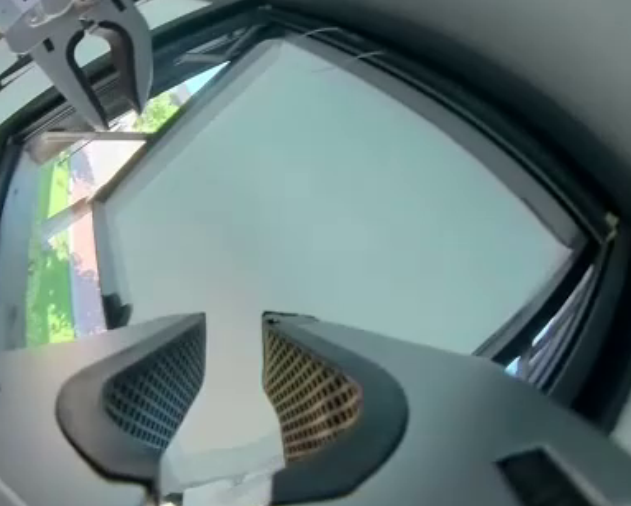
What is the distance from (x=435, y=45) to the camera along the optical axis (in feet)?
1.007

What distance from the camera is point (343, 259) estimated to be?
0.404 m

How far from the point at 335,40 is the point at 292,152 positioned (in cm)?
23.2

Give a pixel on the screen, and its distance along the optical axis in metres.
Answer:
(364, 188), 0.418 metres

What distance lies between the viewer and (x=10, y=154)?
24.7cm

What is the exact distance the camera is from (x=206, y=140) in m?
0.514

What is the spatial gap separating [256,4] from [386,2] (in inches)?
12.67

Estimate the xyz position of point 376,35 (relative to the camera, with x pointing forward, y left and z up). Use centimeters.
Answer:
(33.4, -13.0, 34.8)

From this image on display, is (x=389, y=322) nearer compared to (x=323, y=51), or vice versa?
(x=389, y=322)

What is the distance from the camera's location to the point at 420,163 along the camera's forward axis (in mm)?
405

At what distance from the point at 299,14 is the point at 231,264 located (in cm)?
55.8

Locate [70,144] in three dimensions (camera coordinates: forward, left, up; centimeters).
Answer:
(38.9, 61.7, 25.6)

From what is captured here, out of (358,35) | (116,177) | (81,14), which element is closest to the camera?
(81,14)

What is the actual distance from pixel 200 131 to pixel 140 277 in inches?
15.55

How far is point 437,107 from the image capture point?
348 mm

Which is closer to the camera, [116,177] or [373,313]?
[373,313]

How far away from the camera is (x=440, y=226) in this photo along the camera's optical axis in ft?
1.257

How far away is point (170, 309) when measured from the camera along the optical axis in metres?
0.447
